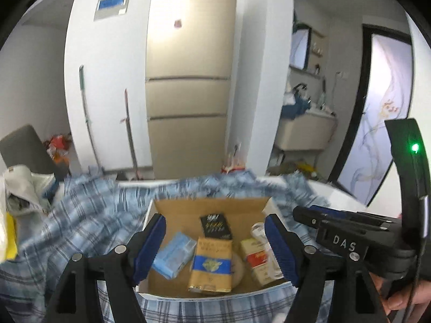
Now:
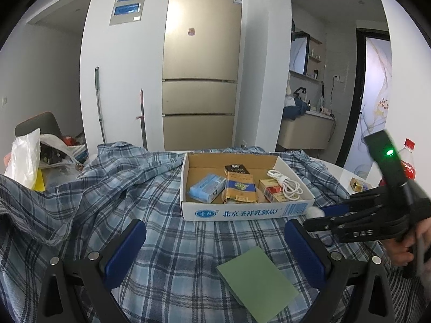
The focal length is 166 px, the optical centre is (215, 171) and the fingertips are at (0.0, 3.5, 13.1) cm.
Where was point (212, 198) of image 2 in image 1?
[178, 272]
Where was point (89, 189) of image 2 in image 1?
[54, 251]
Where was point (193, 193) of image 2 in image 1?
[156, 266]
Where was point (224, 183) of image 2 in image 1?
[193, 252]
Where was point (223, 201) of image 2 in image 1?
[188, 285]
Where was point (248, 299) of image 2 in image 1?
out of view
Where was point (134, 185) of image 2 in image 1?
[96, 244]
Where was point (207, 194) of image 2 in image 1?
[171, 270]
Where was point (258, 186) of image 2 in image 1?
[238, 251]
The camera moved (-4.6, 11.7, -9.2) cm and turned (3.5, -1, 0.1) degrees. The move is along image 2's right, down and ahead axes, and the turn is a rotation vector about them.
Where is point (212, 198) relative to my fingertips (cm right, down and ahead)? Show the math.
Match in image 1: (178, 272)
Lens distortion: too large to triangulate
Depth ~ 29.7 cm
Right of the camera = (x - centre x) * depth / focal length = (212 - 215) * 29.7 / 166 = -0.5 cm
Down from the camera = (y - centre y) * depth / focal length = (198 - 171) * 29.7 / 166 = 4.8 cm
Offset = (right, down, depth) - fingertips = (-0.5, 4.8, 29.7) - (0.0, 3.5, 13.1) = (-0.5, 1.3, 16.6) cm
Between the fingers? no
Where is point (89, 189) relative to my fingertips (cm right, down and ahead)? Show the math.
Match in image 1: (54, 251)
Lens distortion: too large to triangulate
Depth ~ 24.6 cm
Right of the camera ~ -23.8 cm
Down from the camera ~ 3.4 cm
Offset = (right, down, depth) - fingertips = (-23.8, 3.4, 24.6) - (0.0, 3.5, 13.1) = (-23.8, -0.1, 11.5) cm
Between the fingers? no
